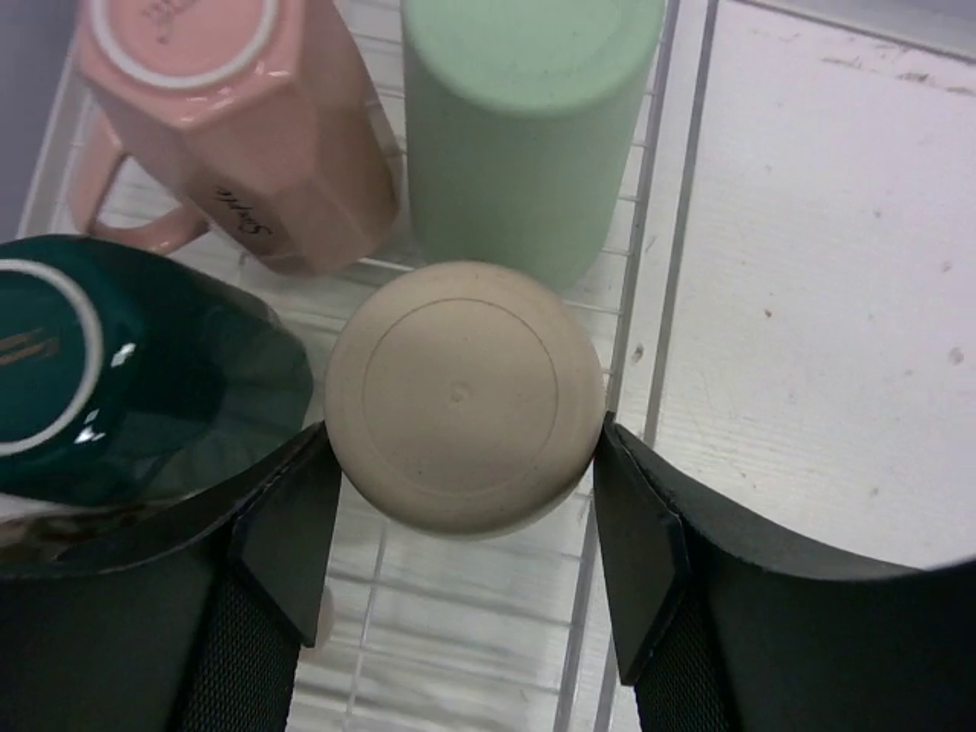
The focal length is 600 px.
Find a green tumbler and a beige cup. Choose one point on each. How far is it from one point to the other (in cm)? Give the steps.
Green tumbler: at (519, 122), depth ≈ 13.1 cm
Beige cup: at (465, 397), depth ≈ 12.8 cm
Gap across the image ≈ 6.1 cm
Depth gap = 13.1 - 12.8 = 0.3 cm
Total distance = √(gap across the image² + depth gap²) = √(6.1² + 0.3²) = 6.1 cm
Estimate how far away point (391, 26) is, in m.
0.32
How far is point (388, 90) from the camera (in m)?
0.31
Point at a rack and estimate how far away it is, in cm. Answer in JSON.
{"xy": [458, 626], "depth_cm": 28.0}
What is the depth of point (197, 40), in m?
0.15
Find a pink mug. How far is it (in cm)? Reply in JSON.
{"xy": [229, 107], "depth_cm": 14.8}
